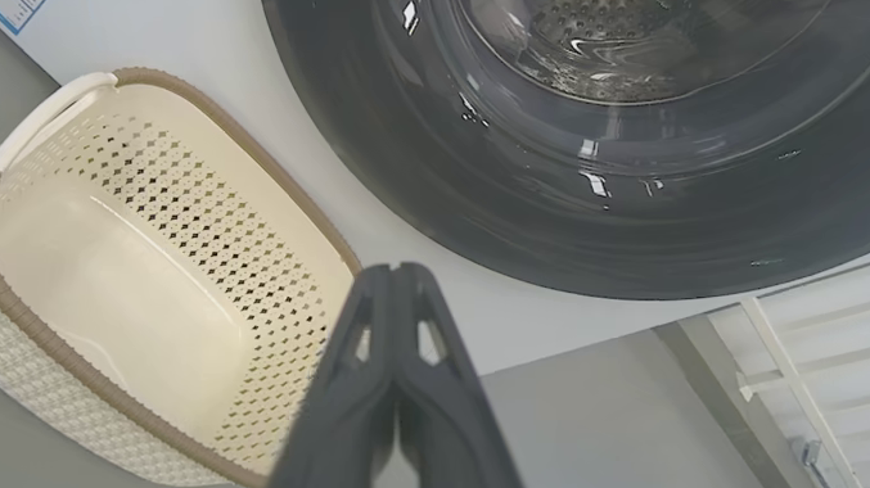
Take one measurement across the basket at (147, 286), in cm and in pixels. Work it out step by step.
Actual span ≈ 23.6 cm
Edges: (57, 429), (245, 133)
Span in the image = √((245 − 57)² + (429 − 133)²) = 351 px
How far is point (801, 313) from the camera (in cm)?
151.4
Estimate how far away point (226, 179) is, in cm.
50.8
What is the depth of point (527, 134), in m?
0.436
